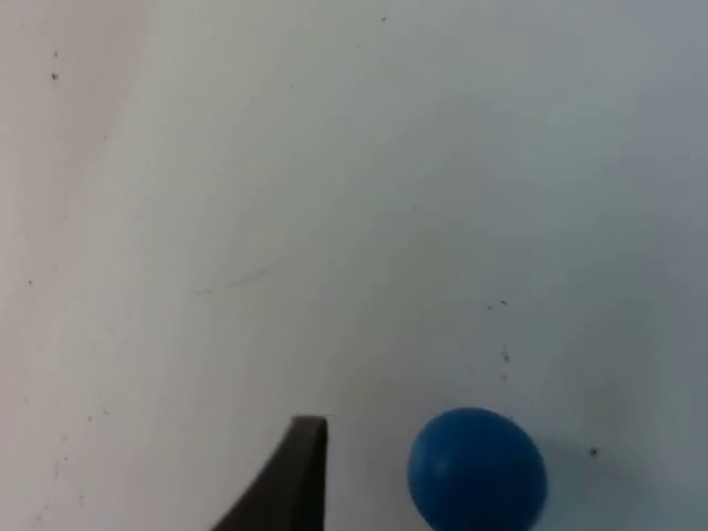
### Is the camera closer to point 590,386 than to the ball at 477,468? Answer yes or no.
No.

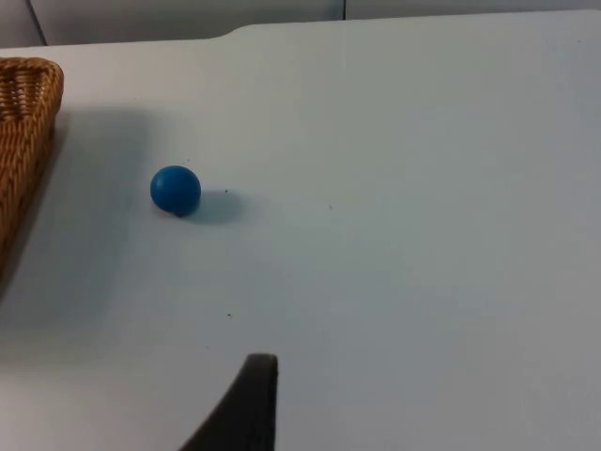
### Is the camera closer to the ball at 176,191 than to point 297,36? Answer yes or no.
Yes.

